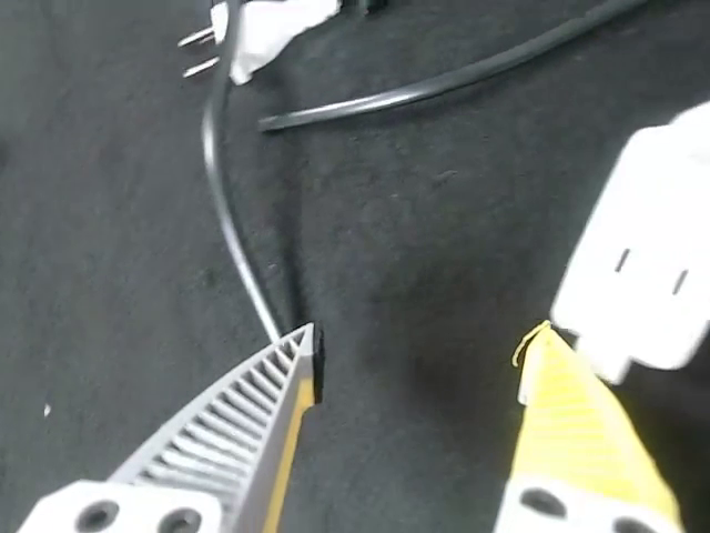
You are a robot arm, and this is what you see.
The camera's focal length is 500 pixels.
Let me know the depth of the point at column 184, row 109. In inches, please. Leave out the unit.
7.2
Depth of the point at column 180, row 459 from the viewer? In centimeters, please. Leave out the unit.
8.5
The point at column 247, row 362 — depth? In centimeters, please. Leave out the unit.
11.1
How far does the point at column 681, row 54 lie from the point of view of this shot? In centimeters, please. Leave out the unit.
13.2
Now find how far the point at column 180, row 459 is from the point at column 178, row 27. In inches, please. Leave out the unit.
6.5
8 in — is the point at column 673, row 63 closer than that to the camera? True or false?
True.
